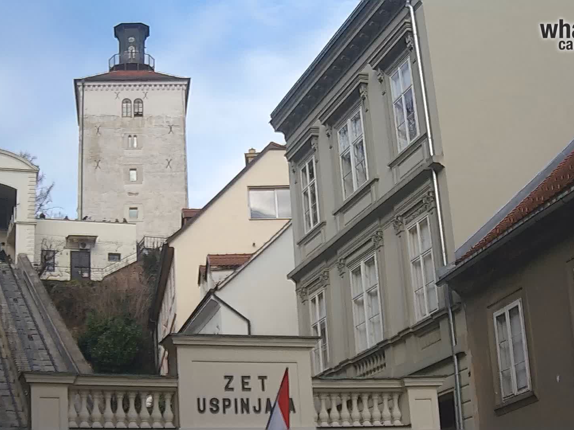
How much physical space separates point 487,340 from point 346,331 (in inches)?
241

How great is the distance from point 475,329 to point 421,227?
2.75 meters

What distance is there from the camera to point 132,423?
15.2 meters

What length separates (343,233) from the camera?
78.0 ft

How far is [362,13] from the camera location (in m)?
22.5

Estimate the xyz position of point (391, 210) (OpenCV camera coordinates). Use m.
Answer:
(2.09, -0.10, 21.68)

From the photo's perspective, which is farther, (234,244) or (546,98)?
(234,244)

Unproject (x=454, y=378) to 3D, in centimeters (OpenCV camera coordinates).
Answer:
(293, 287, 1897)

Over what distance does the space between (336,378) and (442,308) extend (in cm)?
339

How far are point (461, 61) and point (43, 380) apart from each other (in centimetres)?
1012

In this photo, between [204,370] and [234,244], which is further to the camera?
[234,244]

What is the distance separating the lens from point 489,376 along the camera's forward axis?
59.3ft

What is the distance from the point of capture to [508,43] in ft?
67.8

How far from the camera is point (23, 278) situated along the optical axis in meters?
48.0

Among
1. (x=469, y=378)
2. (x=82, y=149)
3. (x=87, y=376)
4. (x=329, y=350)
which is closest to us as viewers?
(x=87, y=376)

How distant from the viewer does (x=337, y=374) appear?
2420 centimetres

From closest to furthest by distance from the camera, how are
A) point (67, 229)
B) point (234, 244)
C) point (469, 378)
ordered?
point (469, 378), point (234, 244), point (67, 229)

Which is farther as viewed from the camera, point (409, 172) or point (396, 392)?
point (409, 172)

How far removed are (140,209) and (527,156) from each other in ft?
195

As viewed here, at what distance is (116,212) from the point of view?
7681 cm

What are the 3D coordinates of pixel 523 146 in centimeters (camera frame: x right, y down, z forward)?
(438, -126, 2002)

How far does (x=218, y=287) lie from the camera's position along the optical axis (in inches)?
1277

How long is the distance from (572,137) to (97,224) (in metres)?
49.1
